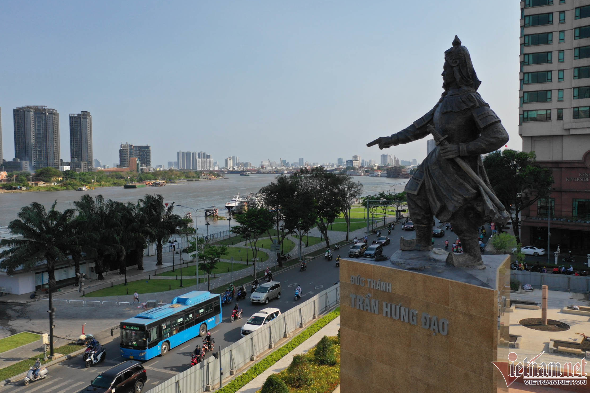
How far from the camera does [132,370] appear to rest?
17.3 meters

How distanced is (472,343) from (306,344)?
13623mm

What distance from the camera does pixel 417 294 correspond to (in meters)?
8.61

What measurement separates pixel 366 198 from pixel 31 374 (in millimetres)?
61856

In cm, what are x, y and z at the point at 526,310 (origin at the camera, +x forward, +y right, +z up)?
(2570, 1335, -662)

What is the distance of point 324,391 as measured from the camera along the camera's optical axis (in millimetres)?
14757

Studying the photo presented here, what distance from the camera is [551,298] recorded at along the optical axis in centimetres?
2849

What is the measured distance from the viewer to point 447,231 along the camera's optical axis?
2407 inches

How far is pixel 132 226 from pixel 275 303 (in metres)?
17.1

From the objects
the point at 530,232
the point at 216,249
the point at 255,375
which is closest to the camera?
the point at 255,375

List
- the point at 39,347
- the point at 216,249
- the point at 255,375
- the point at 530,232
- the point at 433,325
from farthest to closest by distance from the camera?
the point at 530,232 → the point at 216,249 → the point at 39,347 → the point at 255,375 → the point at 433,325

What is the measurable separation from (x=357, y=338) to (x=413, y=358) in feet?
4.56

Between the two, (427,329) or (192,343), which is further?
(192,343)

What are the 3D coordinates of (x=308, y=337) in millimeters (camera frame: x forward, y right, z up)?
(21550, 674, -6877)

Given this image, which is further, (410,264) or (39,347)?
(39,347)

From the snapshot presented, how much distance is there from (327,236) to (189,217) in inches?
713

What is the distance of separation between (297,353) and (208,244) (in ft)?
78.9

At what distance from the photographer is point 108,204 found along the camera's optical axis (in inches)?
1598

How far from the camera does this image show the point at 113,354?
855 inches

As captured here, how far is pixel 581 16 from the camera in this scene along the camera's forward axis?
138 ft

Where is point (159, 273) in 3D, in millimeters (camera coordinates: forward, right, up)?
(40914, -12510, -7122)

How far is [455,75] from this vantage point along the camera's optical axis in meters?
9.27
